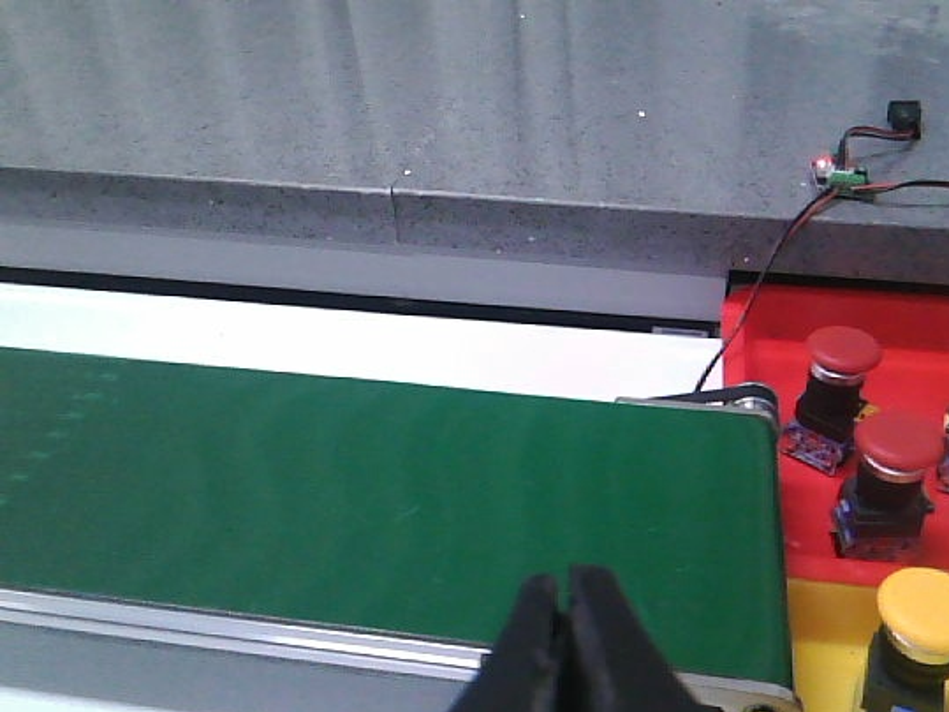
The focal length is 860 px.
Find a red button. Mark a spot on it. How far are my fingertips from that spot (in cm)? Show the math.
Where the fingertips would meet: pixel (580, 641), depth ≈ 11.7 cm
Red button: pixel (847, 351), depth ≈ 44.4 cm
Forward = object depth - fingertip depth = 44.4 - 11.7 = 32.7 cm
Right of the fingertips ≈ 14.5 cm
Down from the fingertips ≈ -5.8 cm
Total distance = √(forward² + right² + down²) = √(32.7² + 14.5² + (-5.8)²) = 36.2 cm
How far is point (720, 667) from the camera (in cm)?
30.6
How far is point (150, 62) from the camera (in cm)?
74.7
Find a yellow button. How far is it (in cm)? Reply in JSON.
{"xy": [928, 607], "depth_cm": 31.5}
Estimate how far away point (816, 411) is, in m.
0.466
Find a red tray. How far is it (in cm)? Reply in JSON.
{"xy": [928, 333], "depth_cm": 56.8}
